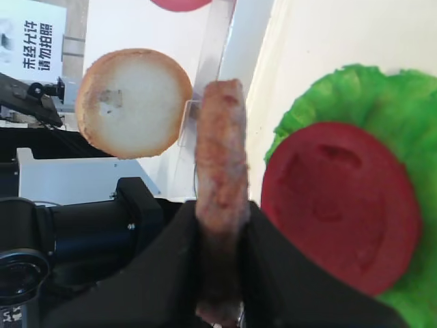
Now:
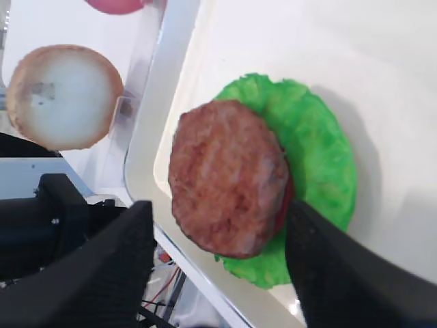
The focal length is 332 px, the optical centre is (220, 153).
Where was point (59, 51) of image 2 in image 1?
[124, 55]
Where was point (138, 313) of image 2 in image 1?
on the gripper
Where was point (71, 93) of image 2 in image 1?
[139, 100]
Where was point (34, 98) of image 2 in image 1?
[102, 107]
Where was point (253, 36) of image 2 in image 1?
[349, 16]
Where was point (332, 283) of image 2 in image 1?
on the gripper
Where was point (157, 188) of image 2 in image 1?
hidden
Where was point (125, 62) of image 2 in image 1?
[193, 61]
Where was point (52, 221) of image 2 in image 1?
[128, 226]
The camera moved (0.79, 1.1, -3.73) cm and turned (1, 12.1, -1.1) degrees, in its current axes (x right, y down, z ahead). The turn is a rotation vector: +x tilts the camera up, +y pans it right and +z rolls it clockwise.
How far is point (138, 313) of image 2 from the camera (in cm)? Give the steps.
Same point in image 1: it moves with the camera, so can't triangulate
Depth: about 10.6 cm
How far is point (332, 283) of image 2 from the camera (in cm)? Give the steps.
Same point in image 1: it moves with the camera, so can't triangulate
Depth: about 7.9 cm
